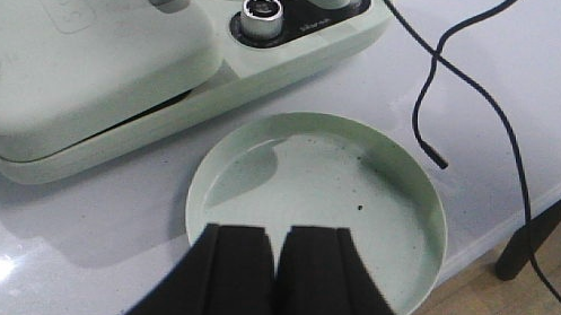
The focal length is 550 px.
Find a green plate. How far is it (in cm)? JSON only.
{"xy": [283, 171], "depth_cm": 43.1}
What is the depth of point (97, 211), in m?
0.402
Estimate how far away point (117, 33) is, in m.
0.367
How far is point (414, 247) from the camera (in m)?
0.397
